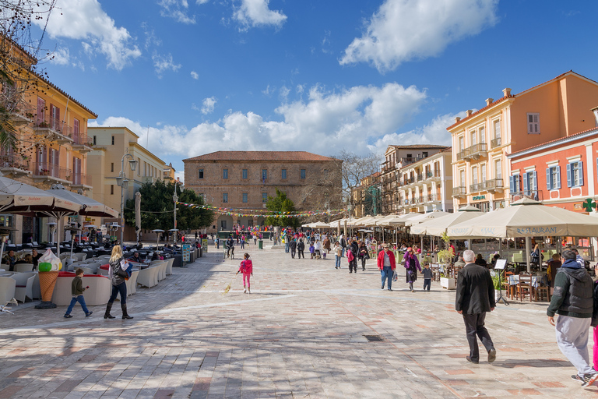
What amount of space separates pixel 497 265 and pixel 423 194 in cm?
3512

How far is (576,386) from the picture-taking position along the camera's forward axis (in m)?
4.34

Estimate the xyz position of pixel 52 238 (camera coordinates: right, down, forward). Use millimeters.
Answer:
(-15491, 2472, 25891)

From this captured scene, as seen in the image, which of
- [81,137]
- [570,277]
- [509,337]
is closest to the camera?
[570,277]

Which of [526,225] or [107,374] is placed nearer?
[107,374]

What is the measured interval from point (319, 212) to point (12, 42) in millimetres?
34947

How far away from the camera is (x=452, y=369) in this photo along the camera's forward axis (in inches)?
197

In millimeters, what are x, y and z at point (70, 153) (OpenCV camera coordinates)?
(-15518, -3093, 27969)

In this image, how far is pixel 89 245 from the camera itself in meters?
21.0

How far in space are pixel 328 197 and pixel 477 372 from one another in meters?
43.7

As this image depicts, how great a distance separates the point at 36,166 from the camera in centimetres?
2352

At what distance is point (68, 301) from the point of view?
30.3 feet

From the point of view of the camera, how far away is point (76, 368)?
495cm

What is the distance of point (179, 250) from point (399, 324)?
15852 mm

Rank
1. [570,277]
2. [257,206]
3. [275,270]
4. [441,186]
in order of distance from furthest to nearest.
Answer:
[257,206] > [441,186] > [275,270] > [570,277]

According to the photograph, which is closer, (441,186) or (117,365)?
(117,365)

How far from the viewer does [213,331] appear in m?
6.97

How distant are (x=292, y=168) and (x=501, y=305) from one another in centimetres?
6136

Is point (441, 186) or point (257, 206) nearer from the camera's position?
point (441, 186)

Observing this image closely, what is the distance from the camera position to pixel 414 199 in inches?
1785

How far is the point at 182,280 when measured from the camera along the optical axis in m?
14.4

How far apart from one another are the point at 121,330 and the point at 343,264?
15.6m

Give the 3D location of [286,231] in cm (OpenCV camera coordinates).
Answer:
(-123, 320, 4181)
